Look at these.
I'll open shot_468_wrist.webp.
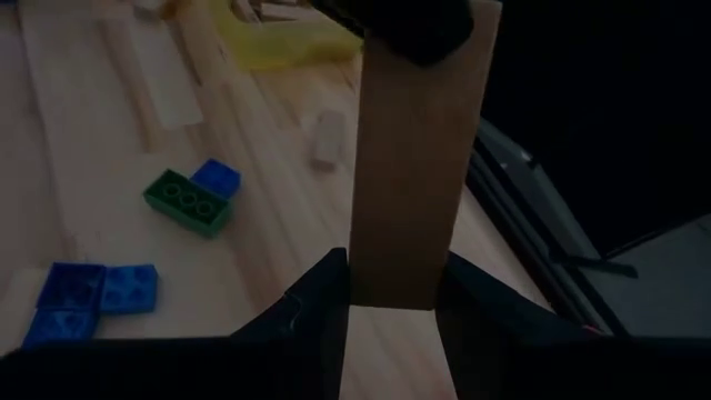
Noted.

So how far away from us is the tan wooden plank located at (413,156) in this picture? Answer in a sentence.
Its depth is about 8.5 cm.
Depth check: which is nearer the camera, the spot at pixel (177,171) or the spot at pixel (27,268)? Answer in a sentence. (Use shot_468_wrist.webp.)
The spot at pixel (27,268) is nearer the lens.
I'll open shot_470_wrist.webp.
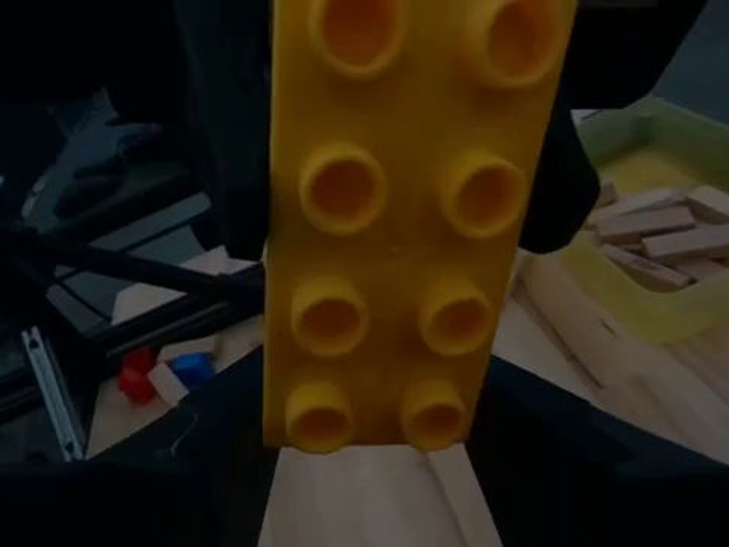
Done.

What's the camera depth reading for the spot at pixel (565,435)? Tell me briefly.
Estimated at 6.8 cm.
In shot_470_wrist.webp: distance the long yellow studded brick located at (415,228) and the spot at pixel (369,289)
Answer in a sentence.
My estimate is 1.0 cm.
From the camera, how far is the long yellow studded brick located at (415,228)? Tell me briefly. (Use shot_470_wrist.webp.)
About 6.6 cm.
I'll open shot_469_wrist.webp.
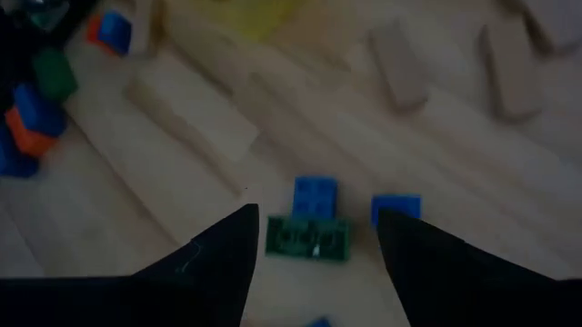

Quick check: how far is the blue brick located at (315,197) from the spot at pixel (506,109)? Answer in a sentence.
They're about 15.5 cm apart.
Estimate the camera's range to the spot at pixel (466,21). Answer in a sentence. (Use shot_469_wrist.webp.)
I'd say 24.5 cm.
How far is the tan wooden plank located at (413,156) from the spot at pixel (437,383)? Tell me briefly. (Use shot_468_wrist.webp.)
Roughly 28.3 cm in a straight line.
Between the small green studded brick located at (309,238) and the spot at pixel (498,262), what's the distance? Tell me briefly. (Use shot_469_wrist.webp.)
Looks like 16.8 cm.
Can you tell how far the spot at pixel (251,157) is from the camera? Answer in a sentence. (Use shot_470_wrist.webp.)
That's 6.2 cm.
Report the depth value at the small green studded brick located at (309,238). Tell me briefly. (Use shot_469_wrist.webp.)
About 22.7 cm.
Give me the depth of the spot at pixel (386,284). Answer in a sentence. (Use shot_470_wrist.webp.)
I'd estimate 6.9 cm.
